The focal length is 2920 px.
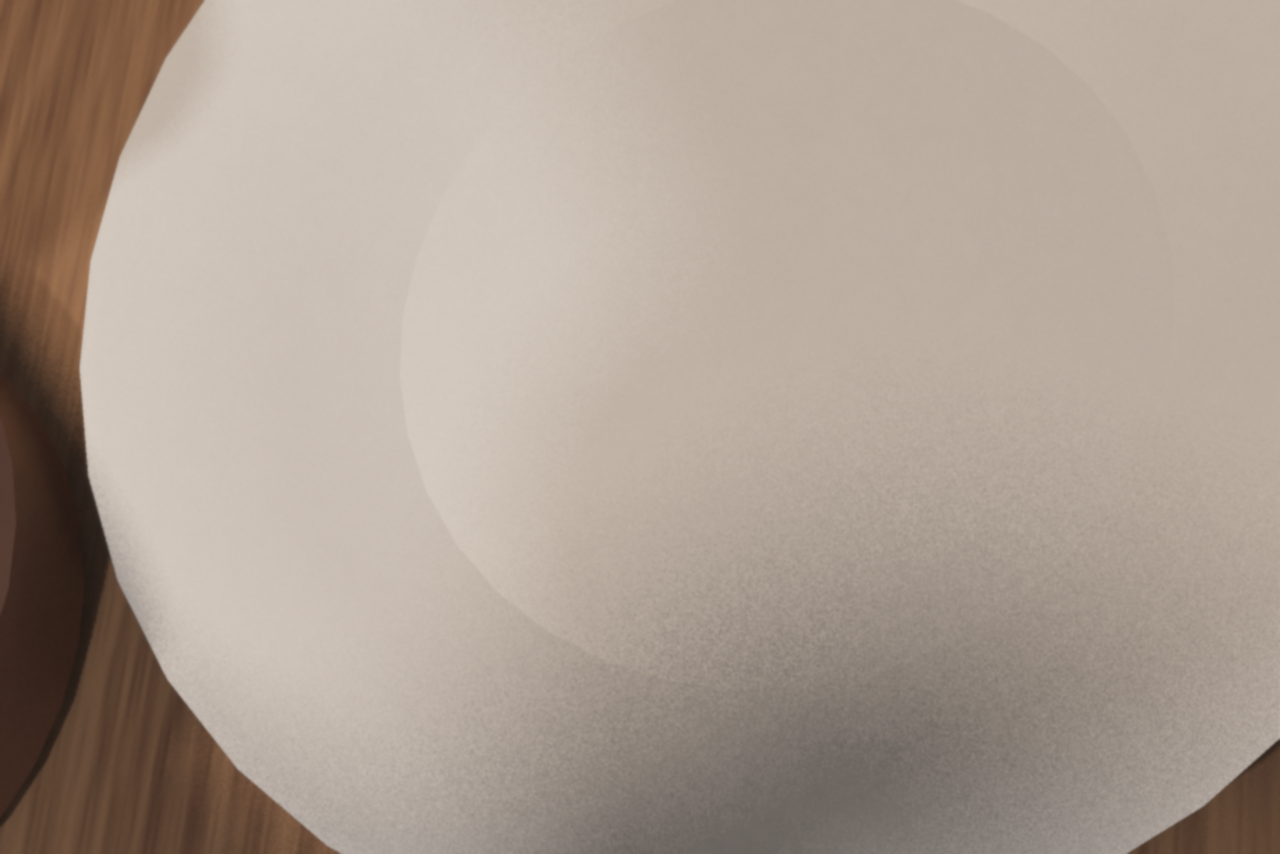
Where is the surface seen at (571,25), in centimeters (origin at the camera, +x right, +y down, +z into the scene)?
(-1.2, -6.7, 49.1)

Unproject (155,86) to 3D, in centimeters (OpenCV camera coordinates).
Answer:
(-8.0, -5.6, 48.1)

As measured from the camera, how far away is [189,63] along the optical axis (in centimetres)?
48.2

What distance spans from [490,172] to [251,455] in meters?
0.063

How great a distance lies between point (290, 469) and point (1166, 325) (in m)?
0.139

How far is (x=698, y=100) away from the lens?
481 millimetres

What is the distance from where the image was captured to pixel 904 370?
1.489 ft

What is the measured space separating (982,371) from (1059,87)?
0.051 m

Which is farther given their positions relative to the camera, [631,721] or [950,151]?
[950,151]

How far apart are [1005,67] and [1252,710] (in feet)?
0.401

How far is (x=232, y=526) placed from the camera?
455 millimetres

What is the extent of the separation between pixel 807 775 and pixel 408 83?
0.140 m

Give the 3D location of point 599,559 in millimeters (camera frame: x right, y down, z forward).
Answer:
(-6, 21, 453)

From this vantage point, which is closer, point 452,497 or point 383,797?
point 383,797

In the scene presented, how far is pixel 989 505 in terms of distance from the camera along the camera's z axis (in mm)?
442

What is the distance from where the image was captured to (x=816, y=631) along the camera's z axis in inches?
17.33

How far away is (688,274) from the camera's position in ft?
1.538

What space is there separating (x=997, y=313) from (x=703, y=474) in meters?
0.052

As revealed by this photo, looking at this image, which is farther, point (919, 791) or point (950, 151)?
point (950, 151)

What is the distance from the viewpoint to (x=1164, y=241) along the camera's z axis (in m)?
0.453

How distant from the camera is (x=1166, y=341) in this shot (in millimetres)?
446
